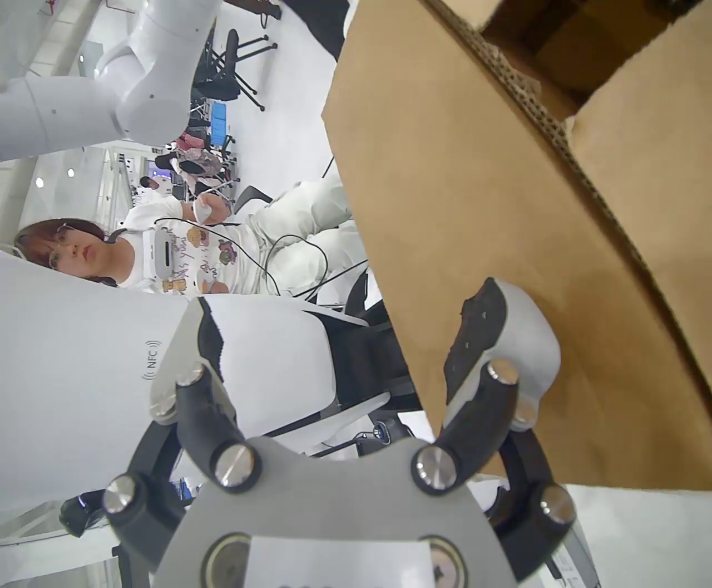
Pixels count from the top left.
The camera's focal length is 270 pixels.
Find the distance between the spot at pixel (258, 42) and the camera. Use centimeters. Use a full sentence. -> The spot at pixel (258, 42) is at a depth of 262.1 centimeters.
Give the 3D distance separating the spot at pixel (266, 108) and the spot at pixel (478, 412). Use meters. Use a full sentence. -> As the crow flies, the spot at pixel (266, 108) to the spot at pixel (478, 412) is 3.236 meters.
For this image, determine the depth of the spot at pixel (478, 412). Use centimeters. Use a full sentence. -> The spot at pixel (478, 412) appears at a camera distance of 6.5 centimeters.
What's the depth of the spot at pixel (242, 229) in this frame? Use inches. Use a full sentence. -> From the viewpoint of this photo, the spot at pixel (242, 229) is 38.8 inches away.
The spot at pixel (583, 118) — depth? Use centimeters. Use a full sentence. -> Relative to the camera, the spot at pixel (583, 118) sits at a depth of 8.0 centimeters.
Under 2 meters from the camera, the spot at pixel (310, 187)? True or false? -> true
